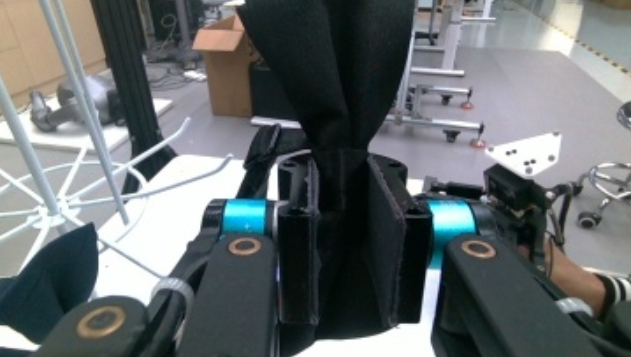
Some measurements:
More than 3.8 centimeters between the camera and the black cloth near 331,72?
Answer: Yes
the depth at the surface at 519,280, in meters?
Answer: Looks like 0.063 meters.
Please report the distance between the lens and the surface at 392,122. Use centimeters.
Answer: Close to 213.1 centimeters.
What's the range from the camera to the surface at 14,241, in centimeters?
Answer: 138.4 centimeters or so.
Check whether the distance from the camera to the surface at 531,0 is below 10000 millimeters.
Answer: Yes
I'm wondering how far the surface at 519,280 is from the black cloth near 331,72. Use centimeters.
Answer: Just about 5.8 centimeters.
